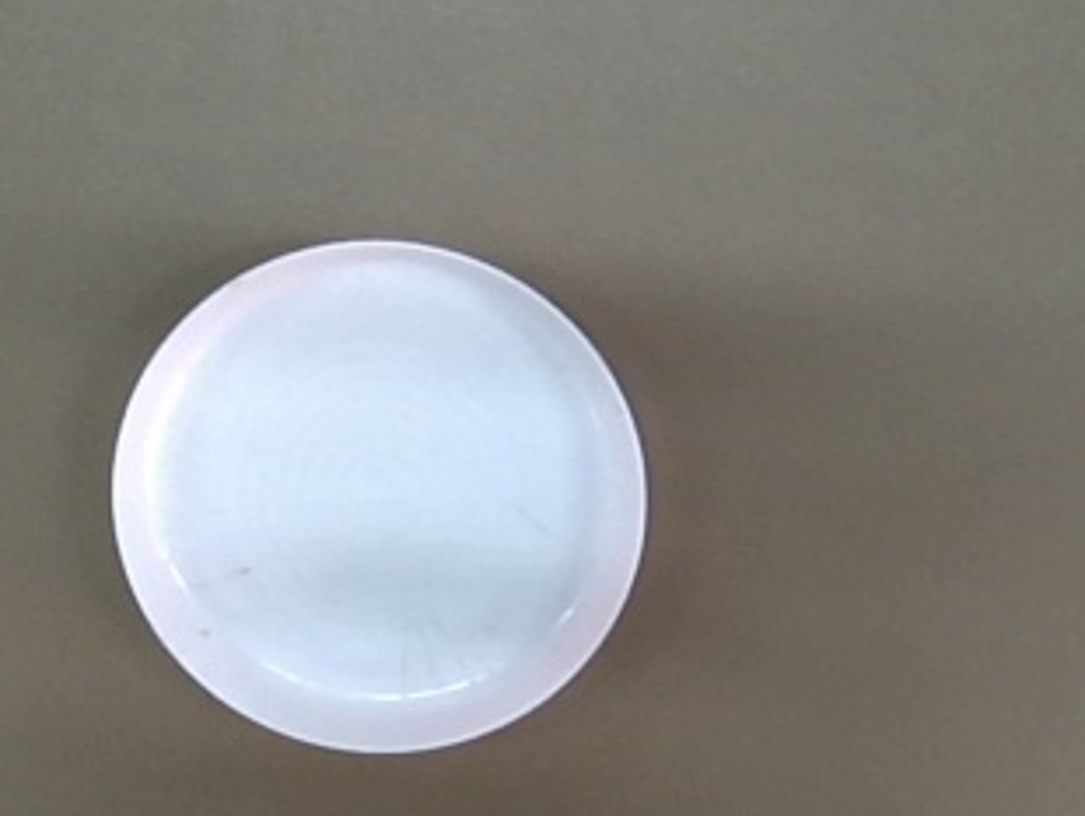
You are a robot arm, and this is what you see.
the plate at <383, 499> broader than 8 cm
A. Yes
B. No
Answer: A
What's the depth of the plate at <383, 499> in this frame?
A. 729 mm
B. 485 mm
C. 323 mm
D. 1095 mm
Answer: B
